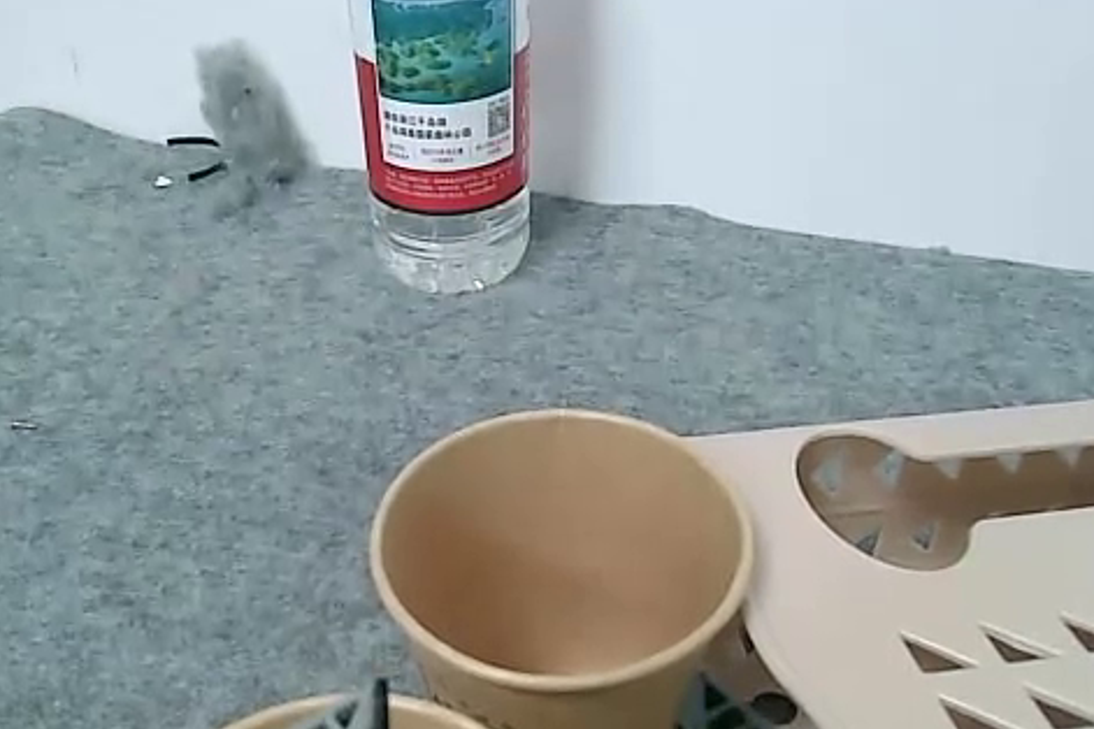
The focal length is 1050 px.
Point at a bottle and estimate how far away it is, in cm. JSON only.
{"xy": [447, 112], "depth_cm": 34.0}
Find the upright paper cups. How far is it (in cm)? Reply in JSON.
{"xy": [565, 602], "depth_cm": 23.5}
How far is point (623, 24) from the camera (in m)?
0.383
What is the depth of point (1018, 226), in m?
0.382
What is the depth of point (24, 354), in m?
0.362
